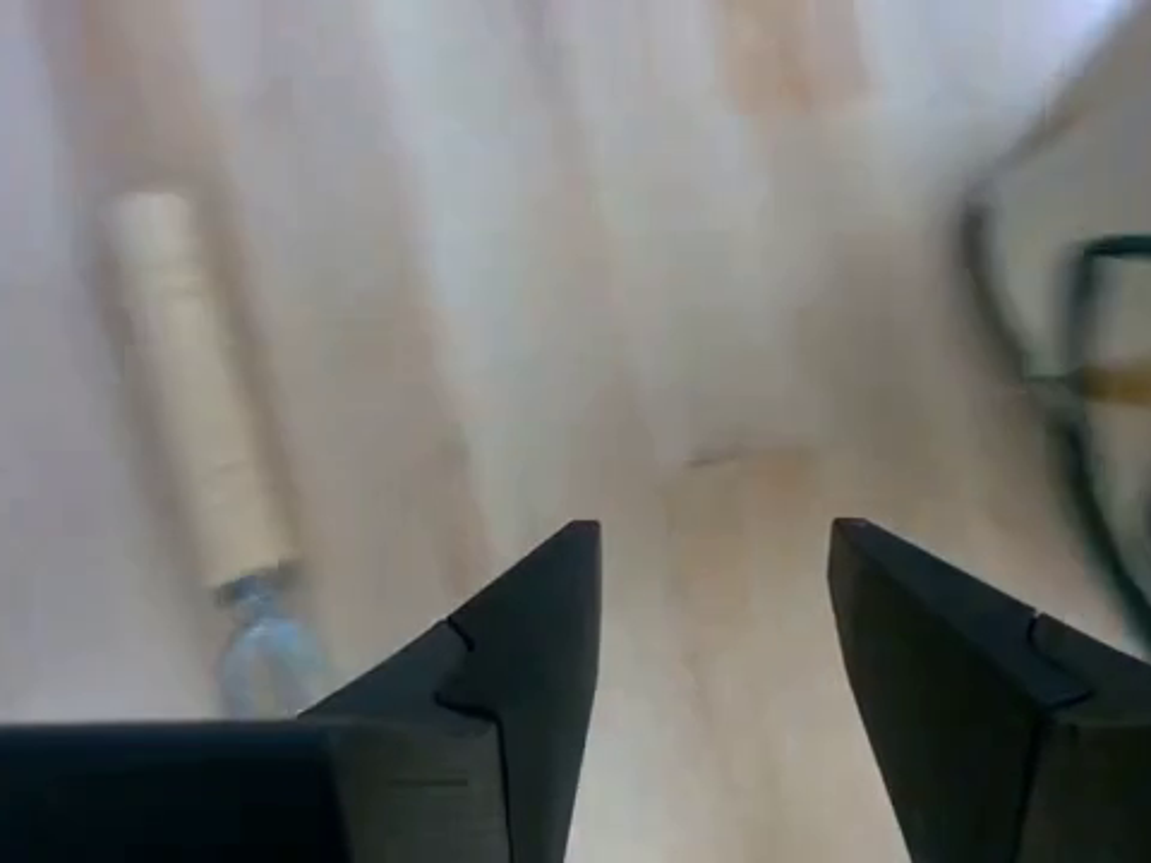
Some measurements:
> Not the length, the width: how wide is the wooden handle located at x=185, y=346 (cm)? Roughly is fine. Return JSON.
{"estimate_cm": 2}
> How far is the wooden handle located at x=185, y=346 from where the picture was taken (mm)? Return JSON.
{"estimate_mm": 189}
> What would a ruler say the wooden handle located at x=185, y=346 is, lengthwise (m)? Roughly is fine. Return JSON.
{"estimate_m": 0.10}
